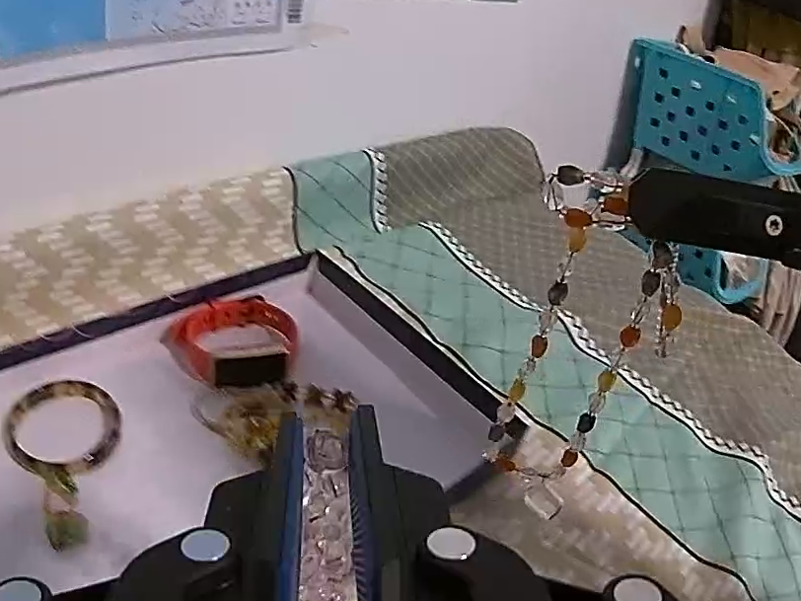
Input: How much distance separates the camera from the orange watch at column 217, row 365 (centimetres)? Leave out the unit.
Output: 32.0
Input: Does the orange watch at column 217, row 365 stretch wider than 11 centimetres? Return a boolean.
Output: False
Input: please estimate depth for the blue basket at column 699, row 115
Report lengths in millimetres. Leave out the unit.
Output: 730
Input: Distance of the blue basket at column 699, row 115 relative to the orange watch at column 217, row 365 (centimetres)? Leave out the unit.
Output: 78.5
